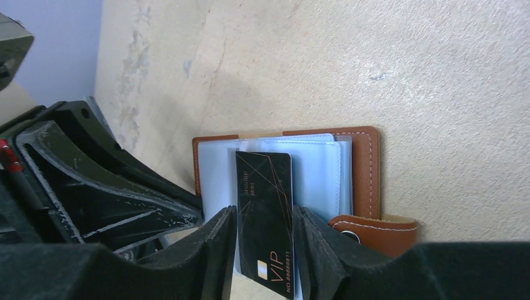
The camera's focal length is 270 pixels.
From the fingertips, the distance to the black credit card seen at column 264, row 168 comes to 23 millimetres.
